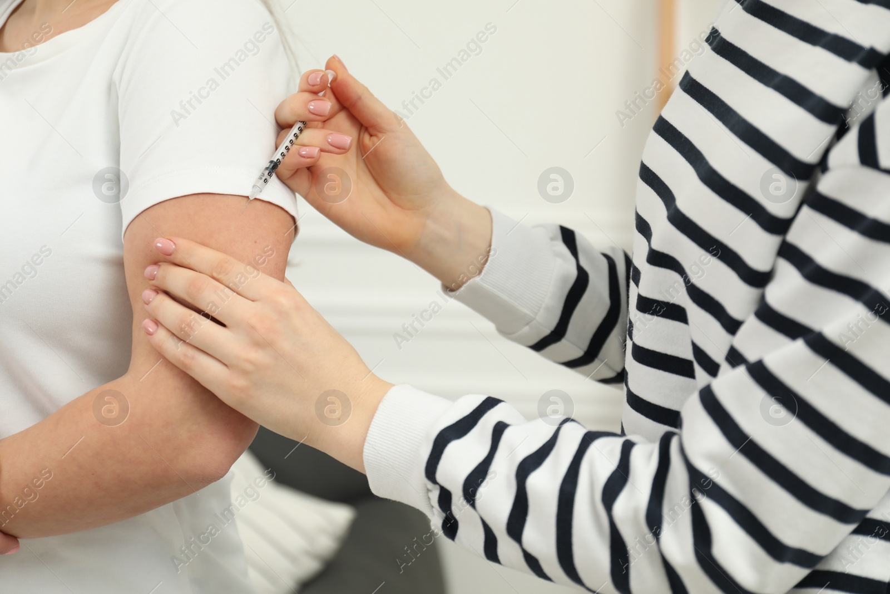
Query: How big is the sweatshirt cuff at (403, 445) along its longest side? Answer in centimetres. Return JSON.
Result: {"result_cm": 9.0}
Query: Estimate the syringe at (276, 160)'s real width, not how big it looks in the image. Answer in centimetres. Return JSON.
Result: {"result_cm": 0.9}
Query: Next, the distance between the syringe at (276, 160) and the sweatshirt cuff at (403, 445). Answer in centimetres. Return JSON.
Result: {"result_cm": 26.9}
